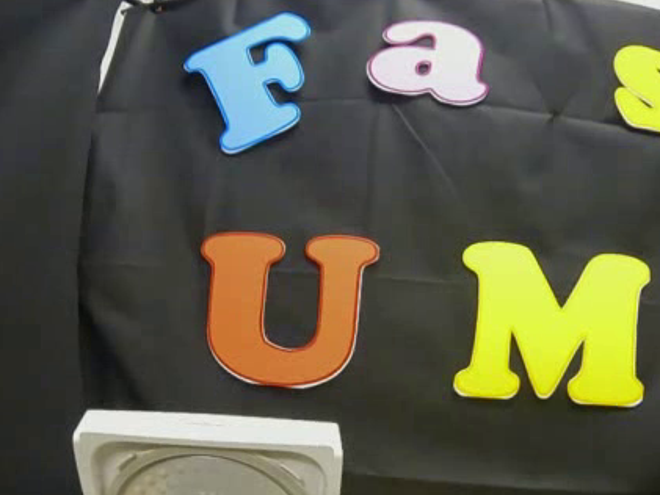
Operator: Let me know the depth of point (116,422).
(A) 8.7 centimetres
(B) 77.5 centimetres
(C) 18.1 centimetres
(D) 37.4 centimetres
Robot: D
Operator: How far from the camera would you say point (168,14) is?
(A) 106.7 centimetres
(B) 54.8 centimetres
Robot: A
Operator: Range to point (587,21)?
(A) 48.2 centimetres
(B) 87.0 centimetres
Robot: B
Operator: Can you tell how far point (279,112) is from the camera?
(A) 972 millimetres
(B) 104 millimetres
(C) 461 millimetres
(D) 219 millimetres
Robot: A
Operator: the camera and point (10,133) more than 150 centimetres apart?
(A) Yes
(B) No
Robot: B
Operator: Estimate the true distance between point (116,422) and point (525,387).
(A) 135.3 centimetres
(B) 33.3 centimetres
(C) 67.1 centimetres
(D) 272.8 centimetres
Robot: C
